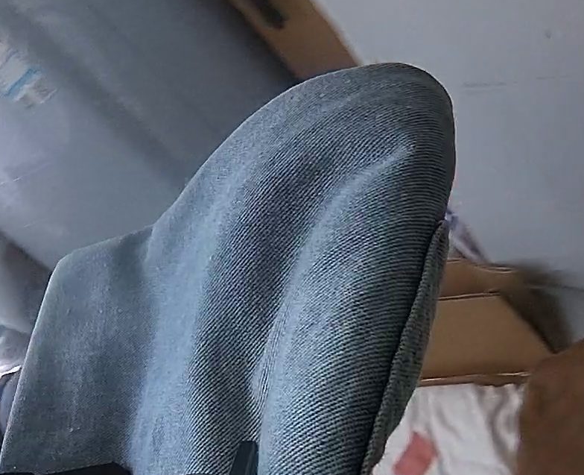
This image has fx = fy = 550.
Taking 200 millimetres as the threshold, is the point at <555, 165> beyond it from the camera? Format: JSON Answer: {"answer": true}
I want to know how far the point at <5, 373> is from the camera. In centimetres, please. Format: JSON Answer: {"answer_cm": 112.8}
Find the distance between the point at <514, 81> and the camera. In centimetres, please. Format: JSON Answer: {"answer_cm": 38.8}
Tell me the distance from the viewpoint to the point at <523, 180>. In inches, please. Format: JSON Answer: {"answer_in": 18.0}
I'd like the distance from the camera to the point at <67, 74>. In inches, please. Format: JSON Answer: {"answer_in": 25.0}
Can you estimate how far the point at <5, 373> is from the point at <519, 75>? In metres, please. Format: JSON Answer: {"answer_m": 1.184}
